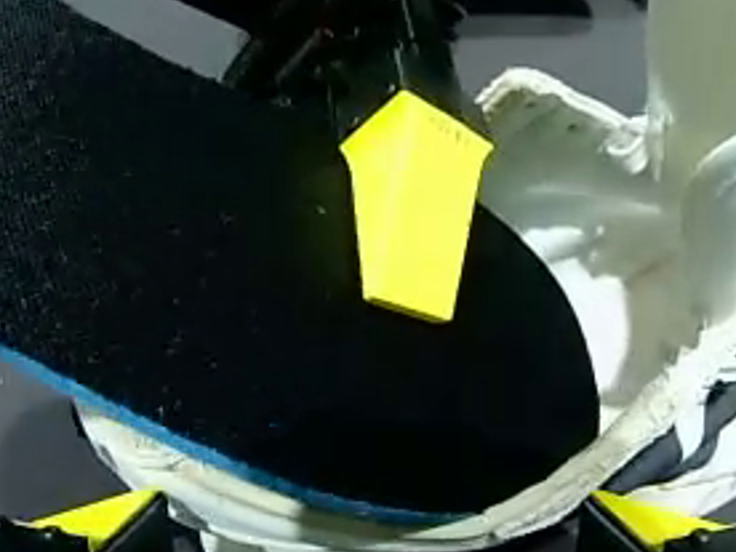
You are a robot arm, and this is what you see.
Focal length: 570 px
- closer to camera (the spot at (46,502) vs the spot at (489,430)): The spot at (489,430).
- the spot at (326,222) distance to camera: 10 cm.
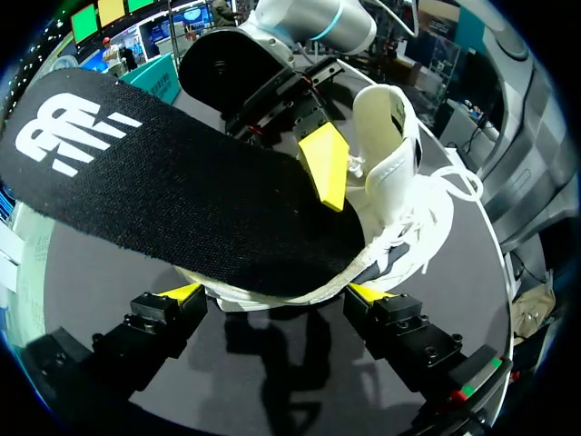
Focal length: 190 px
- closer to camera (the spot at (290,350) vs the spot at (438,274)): The spot at (290,350).
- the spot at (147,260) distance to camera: 19 cm.
